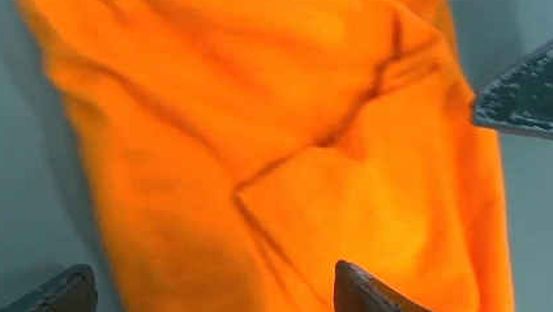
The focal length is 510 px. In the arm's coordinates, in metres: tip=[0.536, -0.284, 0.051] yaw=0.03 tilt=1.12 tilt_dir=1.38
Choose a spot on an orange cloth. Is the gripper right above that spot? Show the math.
Orange cloth: at (270, 118)
Where the gripper would land: (205, 277)
Offset right in the picture ≈ 0.019 m
Offset up in the picture ≈ 0.050 m
Picture right, in the arm's axes = (cos(yaw), sin(yaw)) = (cos(0.03), sin(0.03)) = (1.000, 0.030)
Picture up, in the arm's axes = (-sin(yaw), cos(yaw)) = (-0.030, 1.000)
Move = offset right × picture right + offset up × picture up = 0.019 × (1.000, 0.030) + 0.050 × (-0.030, 1.000) = (0.017, 0.051) m
New position = tip + move = (0.536, -0.284) + (0.017, 0.051) = (0.553, -0.233) m
Length of the move = √(0.017² + 0.051²) = 0.054 m
Lined up (within 0.02 m)? 0.054 ≥ 0.02, so no
